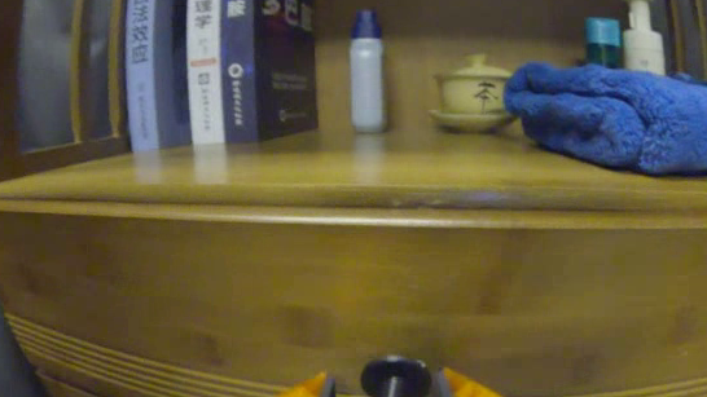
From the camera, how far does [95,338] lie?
181 mm

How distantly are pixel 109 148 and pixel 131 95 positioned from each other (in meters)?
0.060

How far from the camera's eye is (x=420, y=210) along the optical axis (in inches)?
5.70

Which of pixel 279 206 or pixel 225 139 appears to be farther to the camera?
pixel 225 139

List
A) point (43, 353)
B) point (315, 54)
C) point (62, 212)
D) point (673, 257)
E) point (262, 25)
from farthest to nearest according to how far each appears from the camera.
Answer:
point (315, 54)
point (262, 25)
point (43, 353)
point (62, 212)
point (673, 257)

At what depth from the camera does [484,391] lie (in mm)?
119

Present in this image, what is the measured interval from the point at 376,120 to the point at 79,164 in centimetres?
27.0

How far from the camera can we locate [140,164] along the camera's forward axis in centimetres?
25.0

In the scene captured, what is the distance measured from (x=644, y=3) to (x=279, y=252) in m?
0.447

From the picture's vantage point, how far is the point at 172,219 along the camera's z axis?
155 mm

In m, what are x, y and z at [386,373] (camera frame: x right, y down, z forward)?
(0.011, 0.073, 0.141)

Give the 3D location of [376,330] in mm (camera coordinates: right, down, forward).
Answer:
(8, 55, 147)

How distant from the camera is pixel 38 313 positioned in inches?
7.52

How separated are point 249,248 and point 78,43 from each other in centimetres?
28.3

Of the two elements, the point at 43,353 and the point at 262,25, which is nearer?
the point at 43,353

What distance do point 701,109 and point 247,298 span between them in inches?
8.63

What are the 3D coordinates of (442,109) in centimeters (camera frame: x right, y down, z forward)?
(8.4, -9.9, 39.3)

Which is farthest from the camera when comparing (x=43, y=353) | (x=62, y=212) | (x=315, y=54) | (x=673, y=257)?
(x=315, y=54)

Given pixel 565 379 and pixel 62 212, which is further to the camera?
pixel 62 212

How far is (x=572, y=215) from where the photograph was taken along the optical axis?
13.2 cm

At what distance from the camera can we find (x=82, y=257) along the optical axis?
171 millimetres

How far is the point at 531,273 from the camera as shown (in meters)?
0.132

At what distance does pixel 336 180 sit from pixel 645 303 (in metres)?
0.130
